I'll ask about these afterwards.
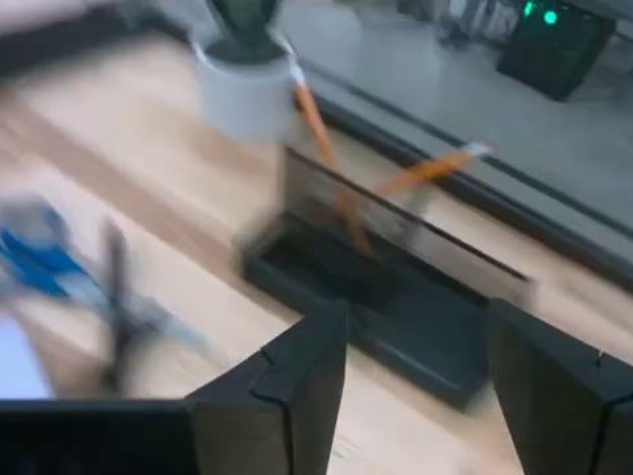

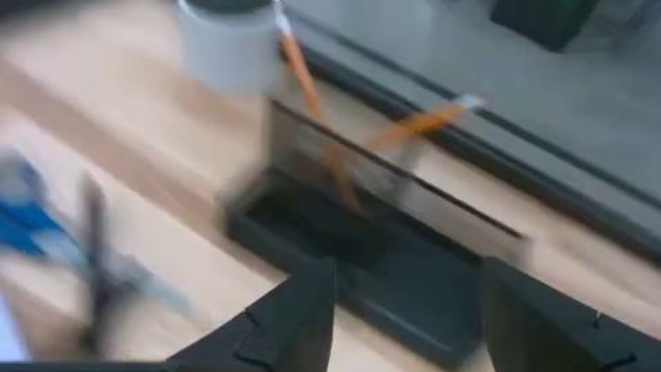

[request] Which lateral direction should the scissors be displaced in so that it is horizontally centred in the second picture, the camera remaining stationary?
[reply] right
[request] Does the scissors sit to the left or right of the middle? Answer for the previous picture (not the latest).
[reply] left
